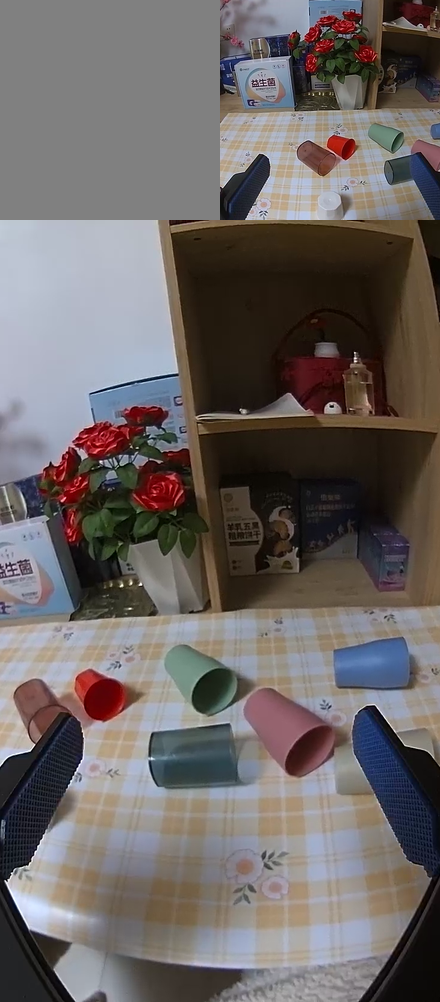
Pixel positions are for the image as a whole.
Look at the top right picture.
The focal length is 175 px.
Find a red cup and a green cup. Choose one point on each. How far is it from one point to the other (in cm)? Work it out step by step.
Red cup: at (341, 147), depth ≈ 47.8 cm
Green cup: at (385, 137), depth ≈ 51.6 cm
Difference in the image plane ≈ 13.6 cm
Depth difference = 51.6 - 47.8 = 3.8 cm
Straight-line distance = sqrt(difference in the image plane^2 + depth difference^2) = sqrt(13.6^2 + 3.8^2) = 14.1 cm
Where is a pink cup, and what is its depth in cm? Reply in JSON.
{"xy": [429, 152], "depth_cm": 44.0}
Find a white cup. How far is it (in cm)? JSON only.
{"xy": [330, 207], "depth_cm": 29.9}
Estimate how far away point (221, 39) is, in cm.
87.6
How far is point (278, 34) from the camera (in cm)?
91.9
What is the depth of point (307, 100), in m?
0.887
